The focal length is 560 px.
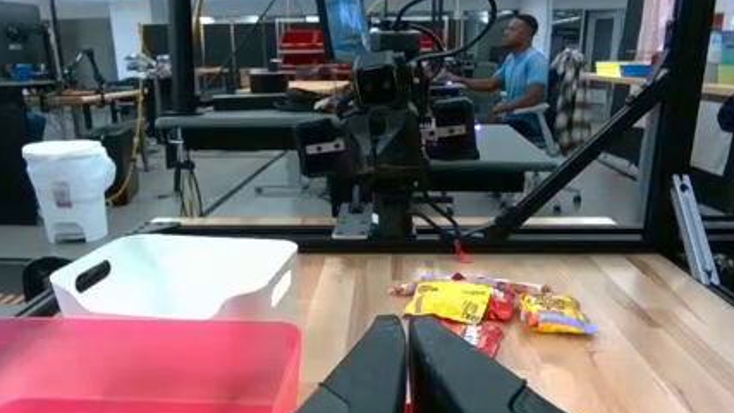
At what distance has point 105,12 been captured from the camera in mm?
4671

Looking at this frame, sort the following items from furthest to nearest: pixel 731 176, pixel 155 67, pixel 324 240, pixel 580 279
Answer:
pixel 155 67, pixel 731 176, pixel 324 240, pixel 580 279

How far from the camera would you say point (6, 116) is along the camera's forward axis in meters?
3.758

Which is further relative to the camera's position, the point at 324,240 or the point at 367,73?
the point at 324,240

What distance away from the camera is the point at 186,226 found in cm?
84.0

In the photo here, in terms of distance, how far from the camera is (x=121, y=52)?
4755mm

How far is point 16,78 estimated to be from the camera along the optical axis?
13.485 ft

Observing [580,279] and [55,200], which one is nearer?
[580,279]

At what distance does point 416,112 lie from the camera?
0.585 meters

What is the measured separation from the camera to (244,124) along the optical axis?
3.670 feet

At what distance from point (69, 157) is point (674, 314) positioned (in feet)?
12.016

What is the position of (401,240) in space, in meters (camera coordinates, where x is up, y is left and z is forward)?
(-0.047, -0.047, 0.772)

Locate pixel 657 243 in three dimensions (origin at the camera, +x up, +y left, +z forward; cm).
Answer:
(-5.0, -39.0, 75.2)

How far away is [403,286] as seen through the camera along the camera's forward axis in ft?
2.086

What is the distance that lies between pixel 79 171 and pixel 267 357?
3.571 metres

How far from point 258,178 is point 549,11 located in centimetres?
267.8

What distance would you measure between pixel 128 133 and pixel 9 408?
4.074m
